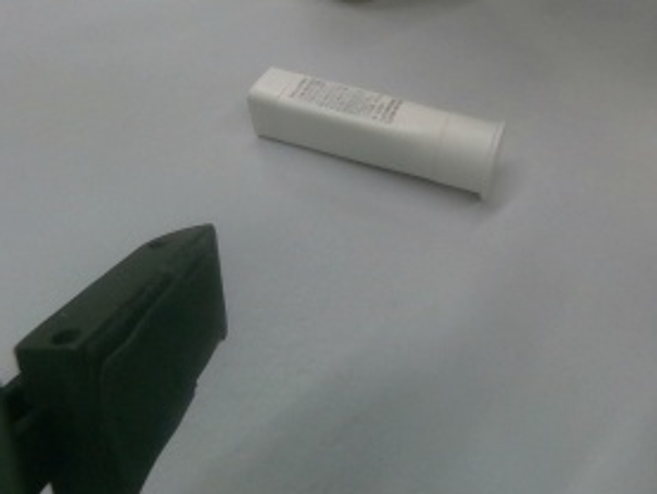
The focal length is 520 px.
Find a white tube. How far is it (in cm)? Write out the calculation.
Location: (375, 129)
Edges: (247, 93), (494, 161)
Size in pixels = √((494 − 247)² + (161 − 93)²) = 256 px
True size ≈ 8.9 cm
Depth = focal length × true size ÷ size in pixels = 520 × 8.9 ÷ 256 = 18.1 cm
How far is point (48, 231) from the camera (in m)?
0.16
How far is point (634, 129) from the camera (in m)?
0.21
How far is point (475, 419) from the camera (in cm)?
13.3
